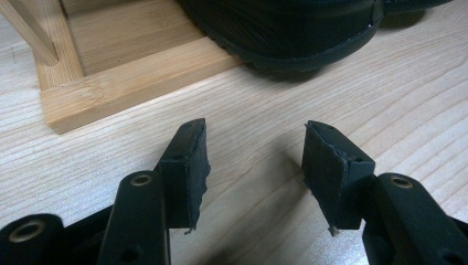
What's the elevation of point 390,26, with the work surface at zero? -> Point 390,26 is 0.0cm above the work surface.
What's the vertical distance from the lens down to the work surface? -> The lens's height over the work surface is 10.3cm.
